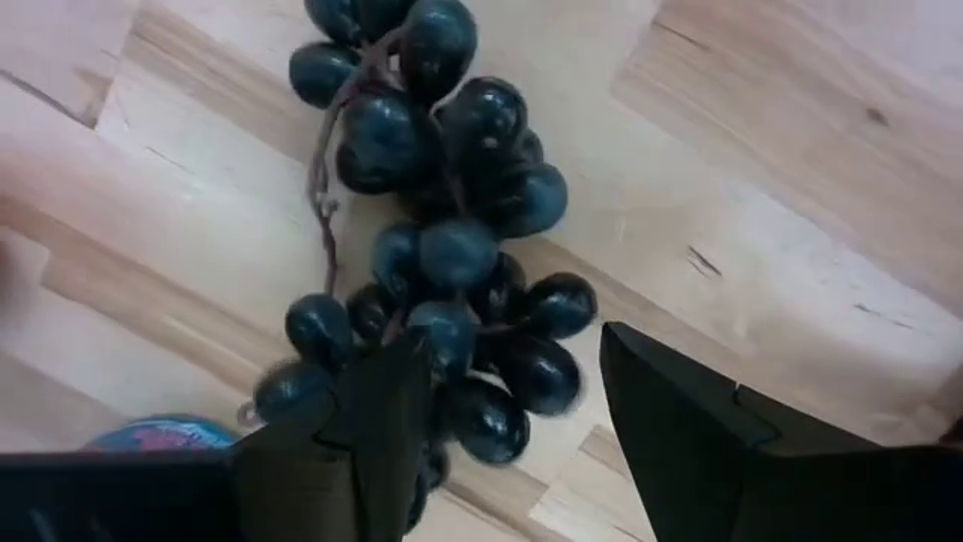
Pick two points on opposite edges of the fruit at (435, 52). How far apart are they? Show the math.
True size ≈ 1.6 cm
Edge pixels: (400, 52), (474, 52)
Size in pixels = 474 − 400 = 74 px
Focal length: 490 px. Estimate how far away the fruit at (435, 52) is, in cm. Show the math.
Distance = focal length × true size ÷ size in pixels = 490 × 1.6 ÷ 74 = 10.6 cm
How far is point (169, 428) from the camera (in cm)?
16.0
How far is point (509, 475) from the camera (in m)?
0.168
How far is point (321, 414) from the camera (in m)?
0.066
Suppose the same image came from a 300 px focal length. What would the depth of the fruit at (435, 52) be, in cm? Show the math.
Distance = focal length × true size ÷ size in pixels = 300 × 1.6 ÷ 74 = 6.5 cm
